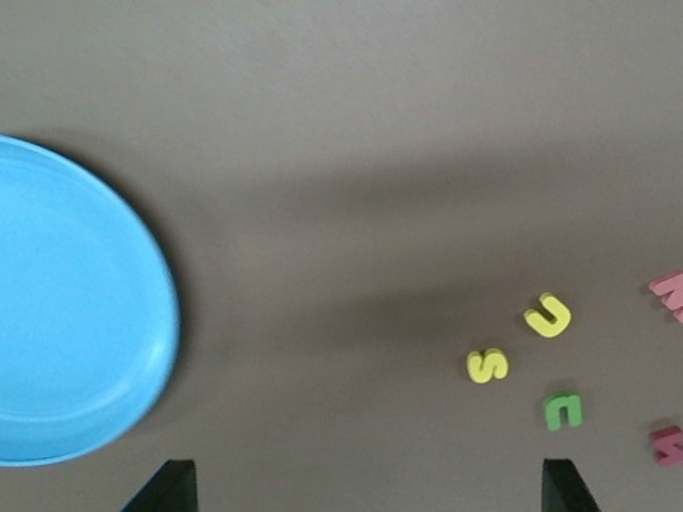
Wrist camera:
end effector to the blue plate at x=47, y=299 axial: 18 centimetres.
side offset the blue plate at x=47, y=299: 20 centimetres left.
